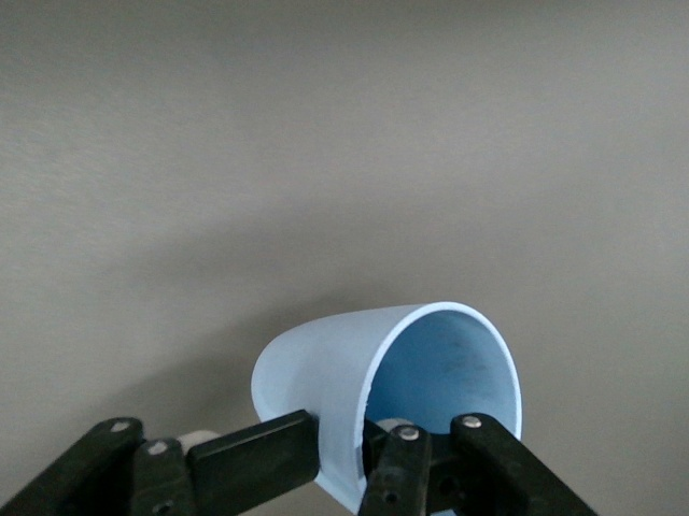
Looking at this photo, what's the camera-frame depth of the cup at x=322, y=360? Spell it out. Six inches
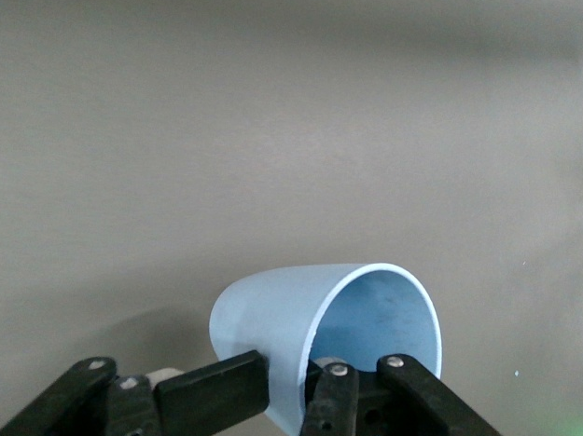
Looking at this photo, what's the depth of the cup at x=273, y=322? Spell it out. Six inches
